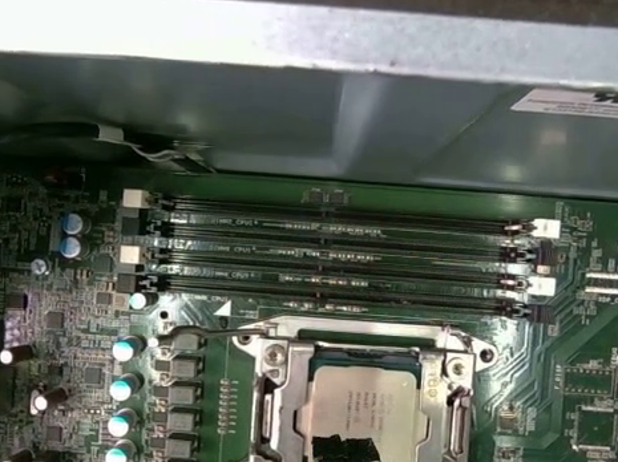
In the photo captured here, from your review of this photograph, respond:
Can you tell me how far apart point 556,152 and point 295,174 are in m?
0.098

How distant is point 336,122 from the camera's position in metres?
0.138

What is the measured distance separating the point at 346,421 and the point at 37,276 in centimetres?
13.2

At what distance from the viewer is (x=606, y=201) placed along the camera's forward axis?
7.86 inches

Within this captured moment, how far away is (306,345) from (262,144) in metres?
0.075

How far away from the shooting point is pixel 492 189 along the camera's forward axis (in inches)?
7.70

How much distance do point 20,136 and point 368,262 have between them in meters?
0.123

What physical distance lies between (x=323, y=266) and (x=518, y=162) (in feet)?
0.268

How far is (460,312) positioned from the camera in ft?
0.659

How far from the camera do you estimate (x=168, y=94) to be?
13.0 centimetres

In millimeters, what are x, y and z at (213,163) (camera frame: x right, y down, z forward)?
(-37, -26, 205)

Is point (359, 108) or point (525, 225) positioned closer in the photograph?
point (359, 108)

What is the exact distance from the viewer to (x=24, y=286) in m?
0.205

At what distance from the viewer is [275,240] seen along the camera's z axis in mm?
203

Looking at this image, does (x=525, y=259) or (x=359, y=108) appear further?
(x=525, y=259)

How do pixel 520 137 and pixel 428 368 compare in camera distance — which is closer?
pixel 520 137

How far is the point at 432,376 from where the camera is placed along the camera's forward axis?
0.194 metres

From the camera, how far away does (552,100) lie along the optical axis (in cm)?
9.5

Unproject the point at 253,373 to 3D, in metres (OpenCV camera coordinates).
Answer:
(-0.022, 0.056, 0.202)

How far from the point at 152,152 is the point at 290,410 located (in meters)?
0.106

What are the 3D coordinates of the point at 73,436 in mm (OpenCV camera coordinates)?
(-93, 81, 203)
